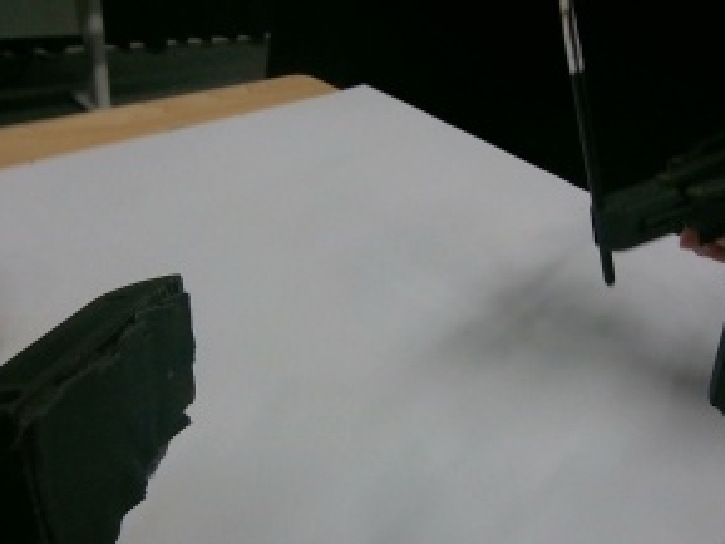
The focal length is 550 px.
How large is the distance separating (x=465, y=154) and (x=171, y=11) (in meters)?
2.097

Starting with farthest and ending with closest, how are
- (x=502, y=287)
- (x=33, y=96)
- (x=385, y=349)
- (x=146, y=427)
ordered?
(x=33, y=96) > (x=502, y=287) > (x=385, y=349) > (x=146, y=427)

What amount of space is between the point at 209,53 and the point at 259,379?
238.0 centimetres

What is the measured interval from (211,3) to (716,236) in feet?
8.208

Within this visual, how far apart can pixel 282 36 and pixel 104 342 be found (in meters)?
1.598

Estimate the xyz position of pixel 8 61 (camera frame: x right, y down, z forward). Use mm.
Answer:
(-1216, -728, 1970)

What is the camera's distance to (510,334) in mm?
363

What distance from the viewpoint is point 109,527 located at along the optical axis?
0.071 m

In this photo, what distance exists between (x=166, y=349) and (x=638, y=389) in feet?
1.111

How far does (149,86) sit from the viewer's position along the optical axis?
2013 millimetres

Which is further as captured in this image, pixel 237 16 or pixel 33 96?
pixel 237 16

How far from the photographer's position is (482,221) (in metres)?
0.475

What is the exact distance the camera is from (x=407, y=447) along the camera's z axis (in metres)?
0.279

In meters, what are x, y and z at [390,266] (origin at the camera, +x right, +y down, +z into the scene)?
(0.021, -0.004, 0.400)

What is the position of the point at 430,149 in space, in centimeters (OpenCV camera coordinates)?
(7.3, -13.1, 57.8)

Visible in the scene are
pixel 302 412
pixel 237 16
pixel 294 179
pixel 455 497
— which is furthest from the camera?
pixel 237 16

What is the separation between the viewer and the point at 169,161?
0.457 metres

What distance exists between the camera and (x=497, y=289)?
1.317 feet

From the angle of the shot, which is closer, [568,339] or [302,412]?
[302,412]

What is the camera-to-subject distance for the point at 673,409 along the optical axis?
33.4cm

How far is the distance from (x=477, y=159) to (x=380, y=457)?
0.391m

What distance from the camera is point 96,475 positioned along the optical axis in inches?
2.70

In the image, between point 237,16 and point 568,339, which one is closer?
point 568,339
